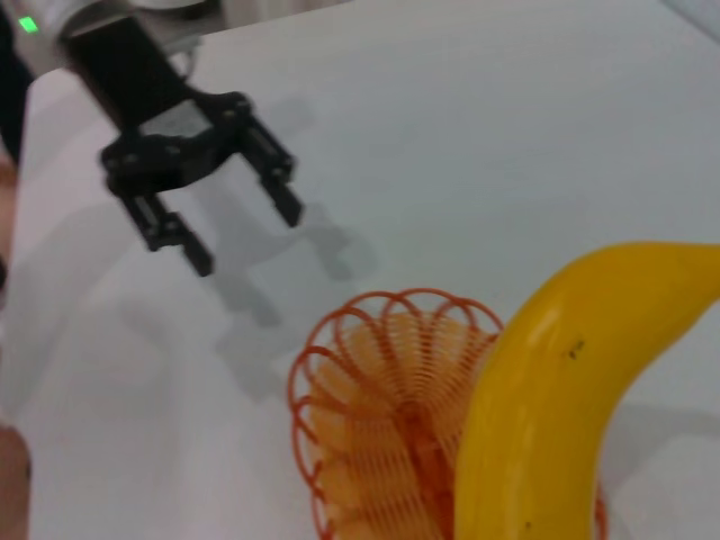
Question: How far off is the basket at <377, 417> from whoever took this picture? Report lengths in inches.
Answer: Approximately 14.2 in.

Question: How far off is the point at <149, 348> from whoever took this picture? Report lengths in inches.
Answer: Approximately 16.8 in.

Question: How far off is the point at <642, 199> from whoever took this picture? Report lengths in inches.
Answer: Approximately 18.6 in.

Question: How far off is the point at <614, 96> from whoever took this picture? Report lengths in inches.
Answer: Approximately 22.0 in.

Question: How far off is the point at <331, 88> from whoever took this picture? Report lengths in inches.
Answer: Approximately 24.1 in.

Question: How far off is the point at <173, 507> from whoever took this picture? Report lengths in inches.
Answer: Approximately 13.8 in.

